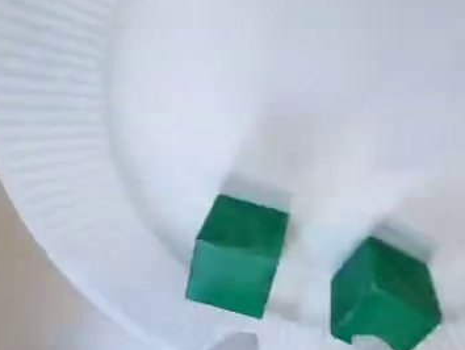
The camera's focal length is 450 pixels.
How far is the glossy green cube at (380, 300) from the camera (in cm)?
11.9
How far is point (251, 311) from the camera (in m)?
0.123
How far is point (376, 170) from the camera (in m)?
0.126
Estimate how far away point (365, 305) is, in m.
0.116
